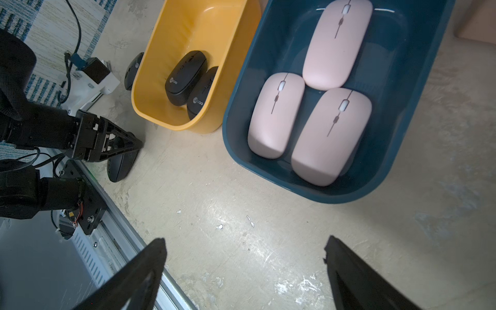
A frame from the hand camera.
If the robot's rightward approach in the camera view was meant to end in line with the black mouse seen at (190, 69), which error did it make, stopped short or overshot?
Overshot.
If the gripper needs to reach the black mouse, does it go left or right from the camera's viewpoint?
Left.
